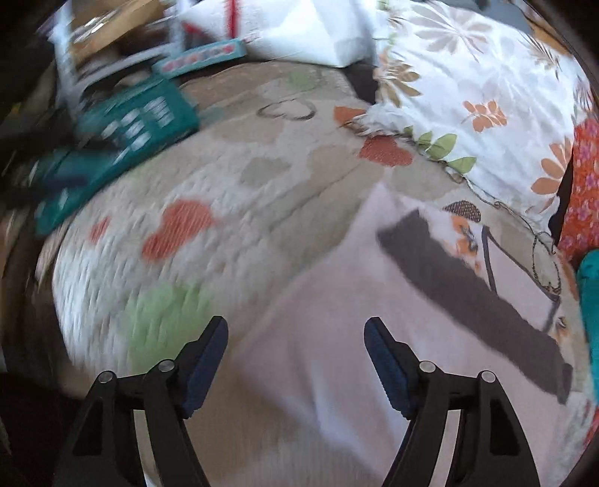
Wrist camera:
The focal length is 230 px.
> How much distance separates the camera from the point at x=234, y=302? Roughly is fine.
0.19 metres, roughly.
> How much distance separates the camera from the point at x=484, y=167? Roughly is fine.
0.25 metres, roughly.
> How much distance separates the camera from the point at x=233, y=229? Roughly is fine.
0.23 metres, roughly.
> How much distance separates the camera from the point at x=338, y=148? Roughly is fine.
0.31 metres, roughly.
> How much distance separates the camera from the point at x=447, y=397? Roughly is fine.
0.05 metres, roughly.
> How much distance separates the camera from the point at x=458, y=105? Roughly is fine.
0.24 metres, roughly.
